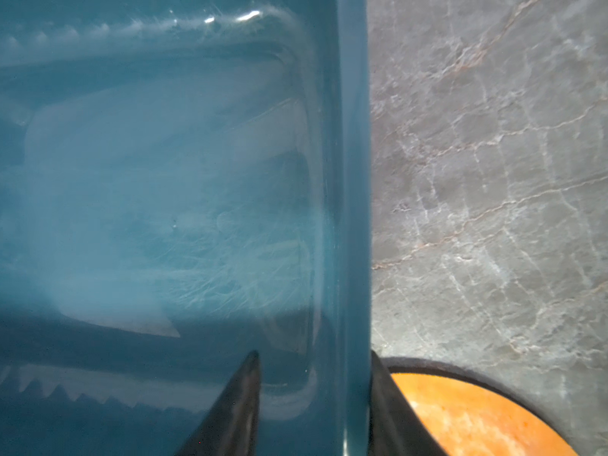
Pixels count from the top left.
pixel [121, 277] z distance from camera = 16.2 cm
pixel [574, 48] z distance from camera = 11.8 cm
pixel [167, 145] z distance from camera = 14.4 cm
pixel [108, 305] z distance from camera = 16.6 cm
